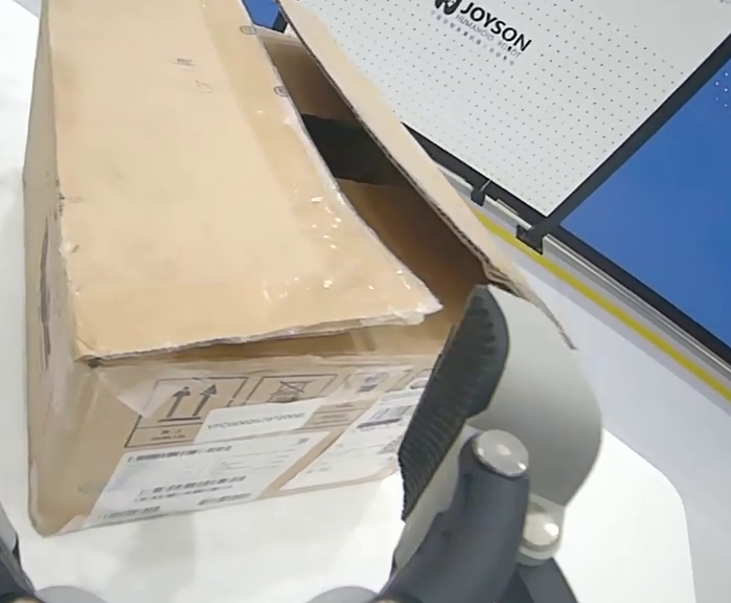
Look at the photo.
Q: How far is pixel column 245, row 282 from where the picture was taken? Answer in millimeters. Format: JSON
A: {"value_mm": 170}
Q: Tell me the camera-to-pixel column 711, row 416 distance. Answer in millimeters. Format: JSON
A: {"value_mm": 2424}
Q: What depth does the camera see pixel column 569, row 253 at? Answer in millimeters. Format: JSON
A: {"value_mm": 2605}
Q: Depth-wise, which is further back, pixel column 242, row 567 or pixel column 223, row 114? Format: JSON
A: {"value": "pixel column 242, row 567"}
